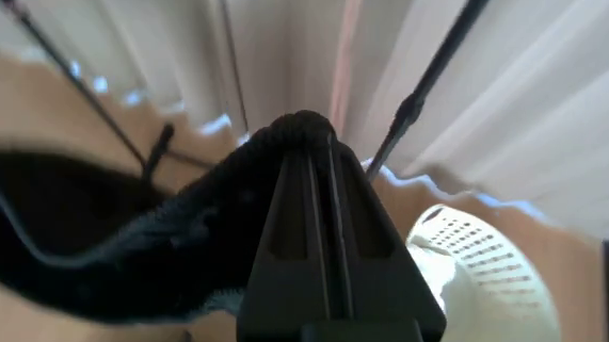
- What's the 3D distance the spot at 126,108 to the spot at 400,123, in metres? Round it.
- Straight line: 1.28 metres.
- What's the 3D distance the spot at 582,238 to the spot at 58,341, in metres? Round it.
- Straight line: 1.90 metres.
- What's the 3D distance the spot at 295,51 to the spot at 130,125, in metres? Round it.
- Straight line: 0.87 metres.
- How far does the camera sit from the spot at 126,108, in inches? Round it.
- 57 inches or so.
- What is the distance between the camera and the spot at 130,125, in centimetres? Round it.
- I'd estimate 141 centimetres.
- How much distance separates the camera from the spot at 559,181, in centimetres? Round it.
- It's about 111 centimetres away.
